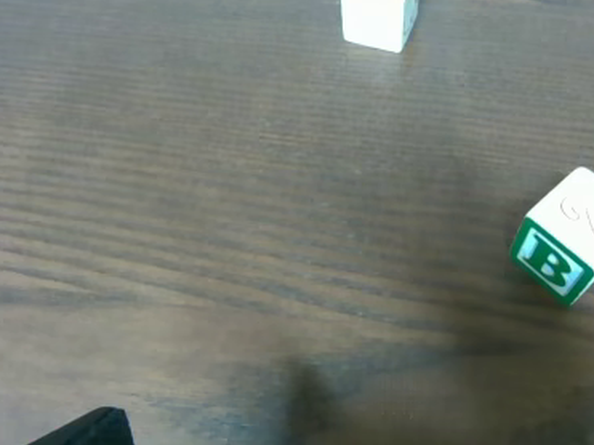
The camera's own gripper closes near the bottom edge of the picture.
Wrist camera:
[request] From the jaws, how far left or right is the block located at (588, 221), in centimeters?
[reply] 7.5 cm right
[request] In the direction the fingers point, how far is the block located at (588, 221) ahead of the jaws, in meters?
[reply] 0.089 m
